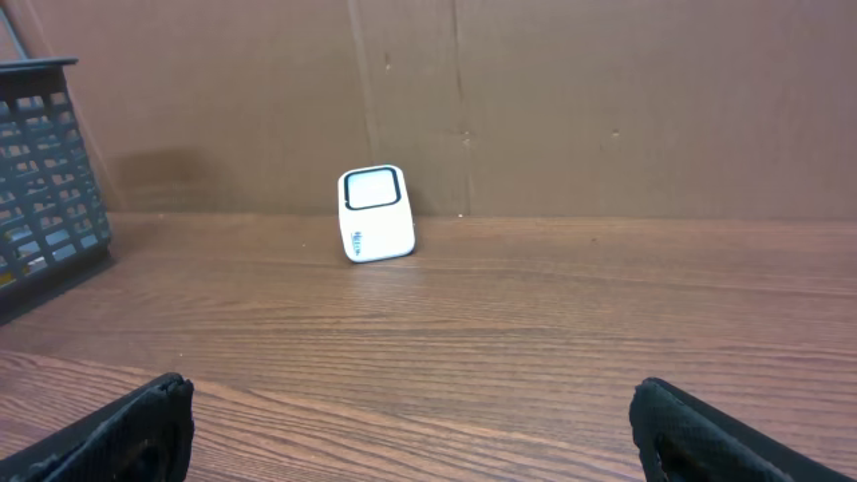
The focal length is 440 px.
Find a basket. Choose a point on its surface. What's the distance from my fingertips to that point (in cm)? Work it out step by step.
Where the fingertips would meet: at (423, 398), depth ≈ 9.5 cm
Basket: at (55, 229), depth ≈ 55.0 cm
Forward = object depth - fingertip depth = 55.0 - 9.5 = 45.5 cm
Right of the fingertips ≈ -47.2 cm
Down from the fingertips ≈ -4.7 cm
Straight-line distance = √(forward² + right² + down²) = √(45.5² + (-47.2)² + (-4.7)²) = 65.7 cm
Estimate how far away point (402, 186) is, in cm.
56.8
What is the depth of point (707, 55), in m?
0.472
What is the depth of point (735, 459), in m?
0.065
